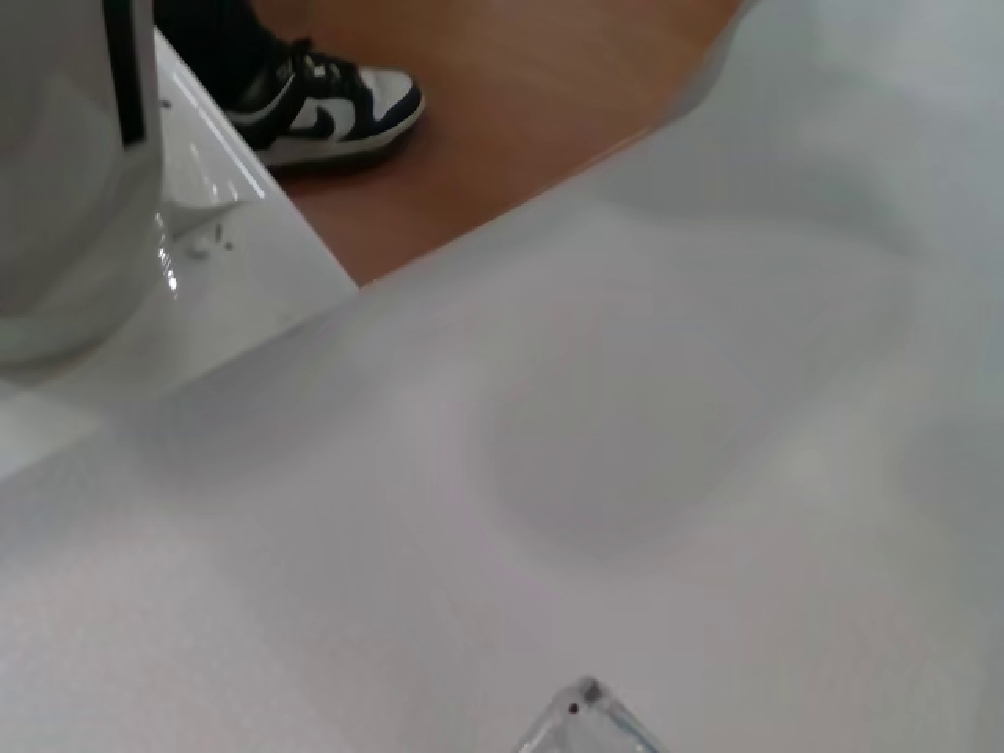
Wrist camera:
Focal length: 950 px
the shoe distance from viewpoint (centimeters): 107.2
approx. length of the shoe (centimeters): 18.7
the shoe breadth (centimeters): 12.3
